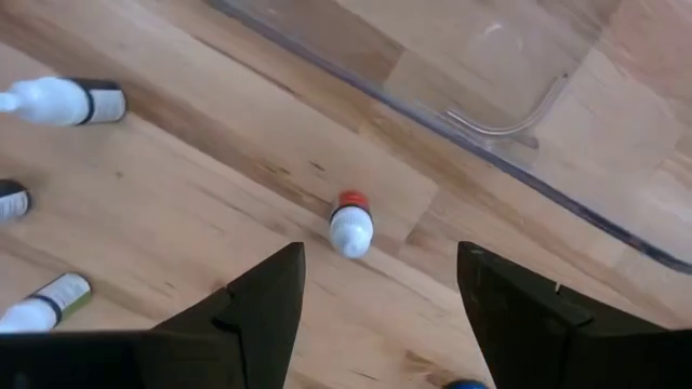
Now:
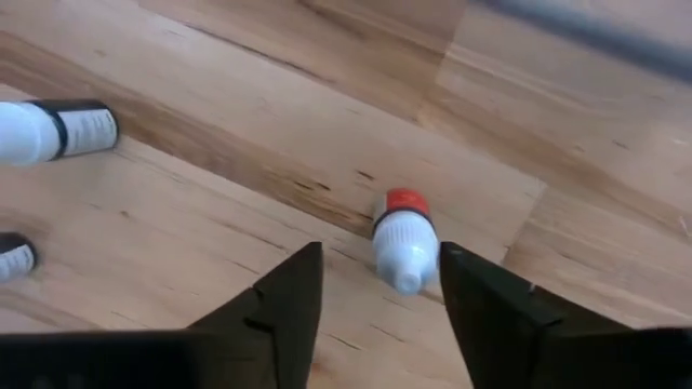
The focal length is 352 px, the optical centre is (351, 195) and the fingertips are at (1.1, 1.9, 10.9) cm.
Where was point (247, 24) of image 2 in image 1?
[242, 44]
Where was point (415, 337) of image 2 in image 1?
[339, 291]
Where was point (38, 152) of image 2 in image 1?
[72, 119]
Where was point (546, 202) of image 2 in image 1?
[439, 199]
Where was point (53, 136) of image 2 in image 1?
[84, 108]
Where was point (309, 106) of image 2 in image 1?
[280, 110]
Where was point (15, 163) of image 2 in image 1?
[51, 124]
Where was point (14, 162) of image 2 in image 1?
[51, 123]
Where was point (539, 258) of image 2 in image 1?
[432, 238]
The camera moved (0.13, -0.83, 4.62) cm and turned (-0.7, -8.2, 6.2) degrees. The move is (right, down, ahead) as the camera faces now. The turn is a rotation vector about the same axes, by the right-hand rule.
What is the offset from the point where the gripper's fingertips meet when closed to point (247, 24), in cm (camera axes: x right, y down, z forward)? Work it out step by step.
Same point in image 1: (242, 44)
Lens distortion: small
Corrected for the turn = (242, 44) rotated by (0.7, 8.2, -6.2) degrees = (280, 54)
Parallax in x = 280 - 247 = 33 px
Pixels from centre = 280 - 351 = -71 px
Depth = (focal length * move right - pixels from centre * move ahead) / parallax = (352 * 0.13 - (-71) * 4.62) / 33 = (45.76 - (-328.02)) / 33 = 373.78 / 33 = 11.3 cm
Right of the camera = (x - centre x) * depth / focal length = (247 - 351) * 11.3 / 352 = -3.3 cm
Down from the camera = (y - centre y) * depth / focal length = (24 - 195) * 11.3 / 352 = -5.5 cm
Offset = (right, down, depth) - fingertips = (-3.3, -5.5, 11.3) - (1.1, 1.9, 10.9) = (-4.4, -7.4, 0.4) cm
Is that point where the fingertips would close? no
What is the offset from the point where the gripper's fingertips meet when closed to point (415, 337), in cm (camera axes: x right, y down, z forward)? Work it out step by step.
Same point in image 1: (339, 291)
Lens distortion: small
Corrected for the turn = (339, 291) rotated by (0.7, 8.2, -6.2) degrees = (400, 285)
Parallax in y = 285 - 337 = -52 px
Pixels from centre = 285 - 195 = 90 px
Depth = (focal length * move down - pixels from centre * move ahead) / parallax = (352 * (-0.83) - 90 * 4.62) / (-52) = (-292.16 - 415.8) / (-52) = -707.96 / (-52) = 13.6 cm
Right of the camera = (x - centre x) * depth / focal length = (415 - 351) * 13.6 / 352 = 2.5 cm
Down from the camera = (y - centre y) * depth / focal length = (337 - 195) * 13.6 / 352 = 5.5 cm
Offset = (right, down, depth) - fingertips = (2.5, 5.5, 13.6) - (1.1, 1.9, 10.9) = (1.4, 3.6, 2.7) cm
Is that point where the fingertips would close? no
